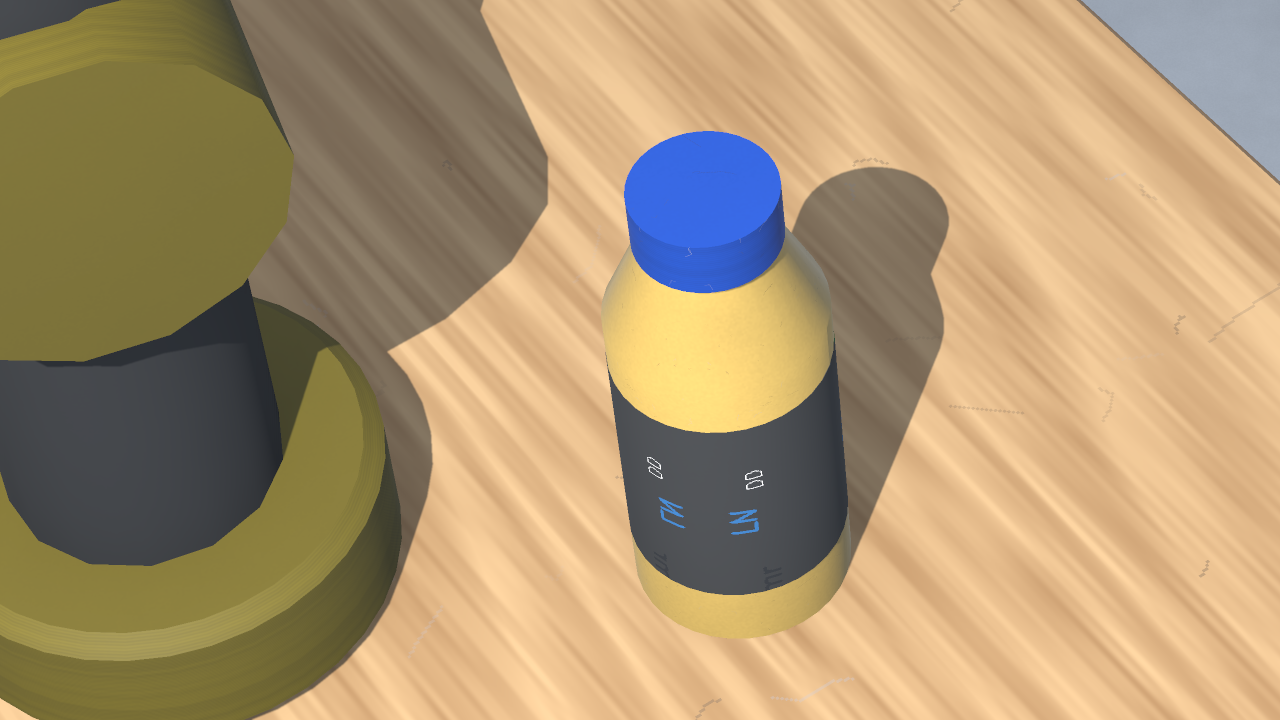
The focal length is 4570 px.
In camera coordinates, point column 795, row 39 has a depth of 105.0 cm.
The range from the camera to the bottle at column 725, row 394 is 88.1 cm.
Along the camera's viewing axis, point column 240, row 539 is 92.4 cm out.
Straight-line distance, point column 240, row 539 to the bottle at column 725, row 394: 11.0 cm.
The depth of point column 494, row 57 is 105.4 cm.
As far as I can tell, point column 367, row 519 is 93.0 cm from the camera.
